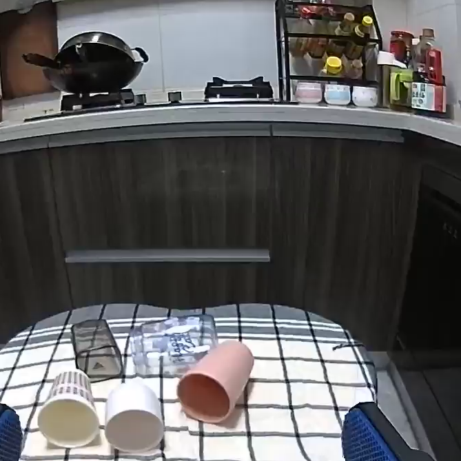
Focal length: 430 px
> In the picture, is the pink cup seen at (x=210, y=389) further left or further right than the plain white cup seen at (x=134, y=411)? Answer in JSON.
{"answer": "right"}
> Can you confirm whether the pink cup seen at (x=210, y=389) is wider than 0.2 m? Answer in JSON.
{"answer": false}
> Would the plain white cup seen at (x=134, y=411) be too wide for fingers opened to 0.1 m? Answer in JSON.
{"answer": false}
